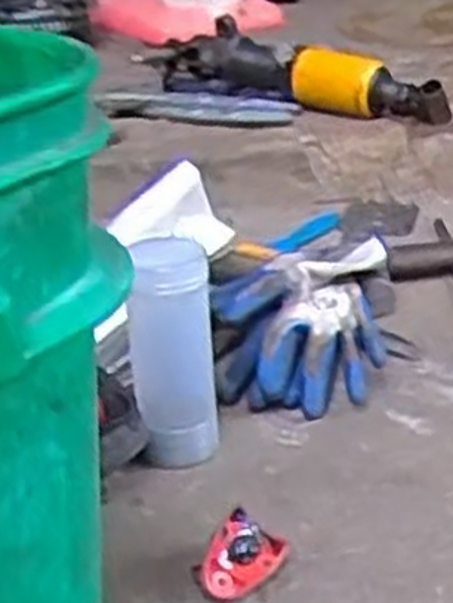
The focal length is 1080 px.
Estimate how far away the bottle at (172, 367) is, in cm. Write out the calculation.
Opposite edges: (164, 237), (179, 468)
Real size ≈ 15.8 cm
Size in the image = √((179 - 164)² + (468 - 237)²) = 231 px
Depth = focal length × real size / size in the image = 1080 × 15.8 / 231 = 73.9 cm
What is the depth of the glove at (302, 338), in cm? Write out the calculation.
Opposite edges: (310, 246), (310, 420)
Real size ≈ 13.9 cm
Size in the image = 420 - 246 = 174 px
Depth = focal length × real size / size in the image = 1080 × 13.9 / 174 = 86.3 cm
